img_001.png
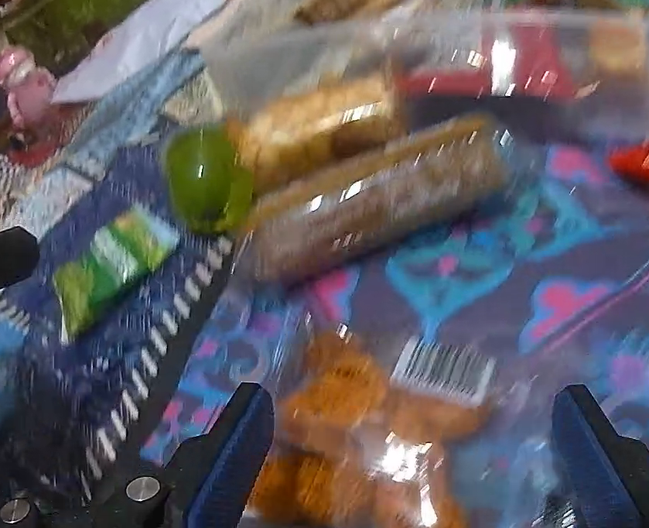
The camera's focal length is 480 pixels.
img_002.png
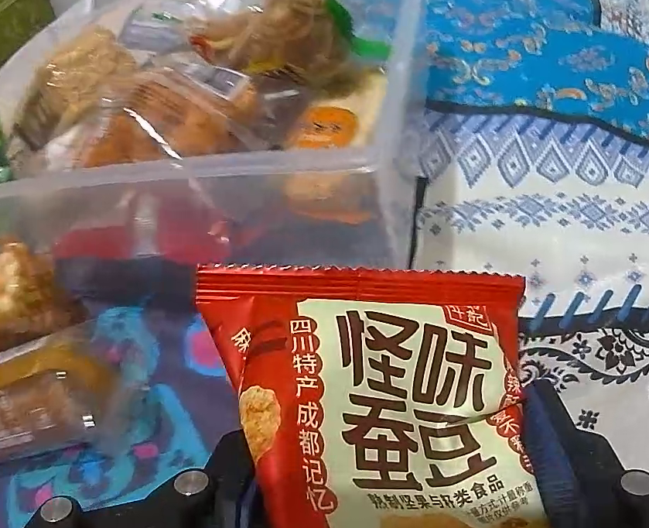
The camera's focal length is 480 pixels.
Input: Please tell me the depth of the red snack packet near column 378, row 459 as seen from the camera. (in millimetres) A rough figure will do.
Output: Estimated at 82 millimetres.
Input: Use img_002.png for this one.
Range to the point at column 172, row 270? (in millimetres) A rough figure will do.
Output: The depth is 164 millimetres.
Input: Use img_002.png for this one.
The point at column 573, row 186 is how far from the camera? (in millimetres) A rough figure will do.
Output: Approximately 171 millimetres.
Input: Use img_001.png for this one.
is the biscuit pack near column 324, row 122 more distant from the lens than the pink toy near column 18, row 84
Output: nope
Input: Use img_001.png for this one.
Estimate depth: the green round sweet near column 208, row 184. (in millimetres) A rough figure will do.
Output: It's roughly 219 millimetres from the lens.
